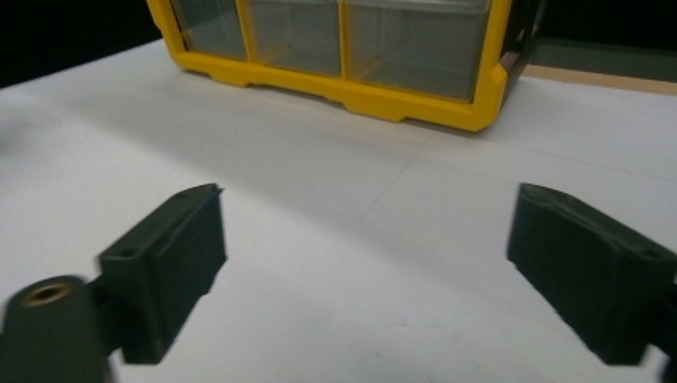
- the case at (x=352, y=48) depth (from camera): 30.2 centimeters
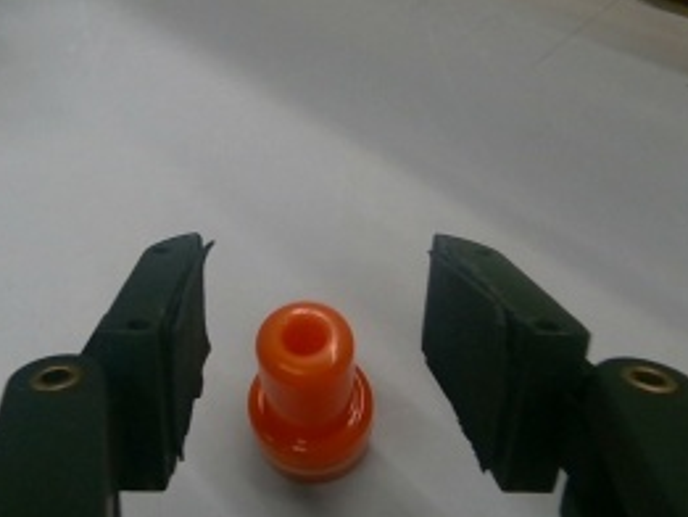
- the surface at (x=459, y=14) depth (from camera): 24.8 centimeters
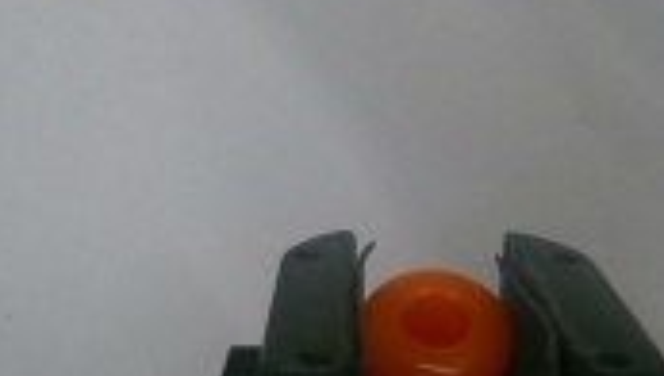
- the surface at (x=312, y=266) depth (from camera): 9.9 centimeters
